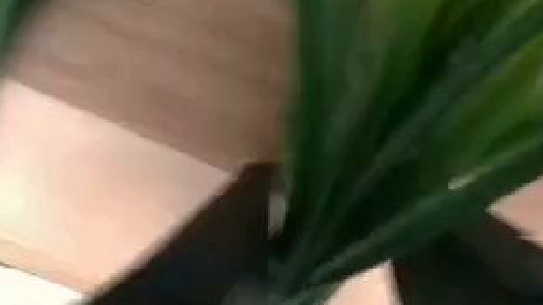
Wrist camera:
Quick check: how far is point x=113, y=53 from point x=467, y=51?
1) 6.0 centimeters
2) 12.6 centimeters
1)
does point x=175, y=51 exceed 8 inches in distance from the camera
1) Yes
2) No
2)
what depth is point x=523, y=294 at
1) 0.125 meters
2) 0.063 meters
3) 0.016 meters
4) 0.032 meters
2)
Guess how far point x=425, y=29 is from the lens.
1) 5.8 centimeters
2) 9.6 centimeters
2)
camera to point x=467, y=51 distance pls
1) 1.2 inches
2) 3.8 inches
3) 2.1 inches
2)
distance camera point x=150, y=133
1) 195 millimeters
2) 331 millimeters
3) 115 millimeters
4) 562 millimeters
3)
